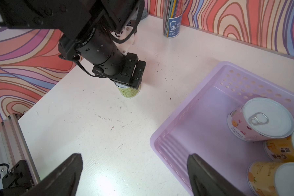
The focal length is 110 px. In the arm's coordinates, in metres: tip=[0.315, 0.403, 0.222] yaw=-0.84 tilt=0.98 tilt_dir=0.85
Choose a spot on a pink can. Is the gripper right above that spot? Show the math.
Pink can: at (260, 118)
Going straight down, the gripper lands at: (151, 162)
Offset right in the image ≈ 0.221 m
Offset up in the image ≈ 0.071 m
Image right, in the arm's axes = (cos(yaw), sin(yaw)) = (cos(-0.84), sin(-0.84)) = (0.667, -0.745)
Image up, in the arm's axes = (-sin(yaw), cos(yaw)) = (0.745, 0.667)
Move = offset right × image right + offset up × image up = 0.221 × (0.667, -0.745) + 0.071 × (0.745, 0.667) = (0.200, -0.117) m
New position = tip + move = (0.315, 0.403) + (0.200, -0.117) = (0.515, 0.286) m
Length of the move = √(0.200² + (-0.117)²) = 0.232 m
Lined up (within 0.02 m)? 0.232 ≥ 0.02, so no
